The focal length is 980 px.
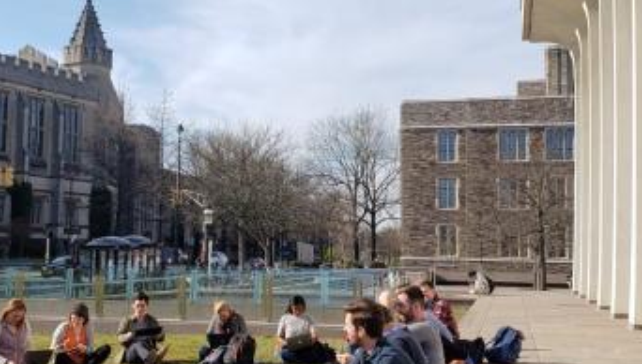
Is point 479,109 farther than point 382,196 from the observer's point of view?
No

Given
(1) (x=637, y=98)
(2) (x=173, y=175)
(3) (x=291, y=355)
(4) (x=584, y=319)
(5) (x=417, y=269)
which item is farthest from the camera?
(2) (x=173, y=175)

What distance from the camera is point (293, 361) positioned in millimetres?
14743

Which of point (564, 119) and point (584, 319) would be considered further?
point (564, 119)

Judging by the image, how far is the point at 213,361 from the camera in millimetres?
13977

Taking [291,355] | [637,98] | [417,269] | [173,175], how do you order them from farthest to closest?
[173,175], [417,269], [637,98], [291,355]

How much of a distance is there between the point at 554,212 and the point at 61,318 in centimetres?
3850

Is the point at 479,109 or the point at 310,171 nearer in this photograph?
the point at 479,109

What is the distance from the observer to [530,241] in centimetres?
5796

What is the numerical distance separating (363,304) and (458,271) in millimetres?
45112

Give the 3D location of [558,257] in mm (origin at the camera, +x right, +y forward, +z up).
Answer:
(13786, 58160, -4394)

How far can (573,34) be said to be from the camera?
35947mm

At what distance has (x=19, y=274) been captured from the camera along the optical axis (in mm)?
25585

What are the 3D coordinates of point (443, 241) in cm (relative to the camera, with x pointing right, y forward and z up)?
(741, 6002, -356)

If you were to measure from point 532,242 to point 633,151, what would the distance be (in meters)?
40.5

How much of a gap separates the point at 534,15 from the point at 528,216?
1059 inches

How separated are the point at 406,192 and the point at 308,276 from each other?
116 ft

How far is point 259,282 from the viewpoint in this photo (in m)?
25.2

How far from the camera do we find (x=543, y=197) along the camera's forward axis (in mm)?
56074

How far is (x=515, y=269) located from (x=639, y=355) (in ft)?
142

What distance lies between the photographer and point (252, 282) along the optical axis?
2575 centimetres

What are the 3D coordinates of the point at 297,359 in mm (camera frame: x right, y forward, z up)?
(-357, 14745, -2640)

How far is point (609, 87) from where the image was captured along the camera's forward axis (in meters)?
25.8
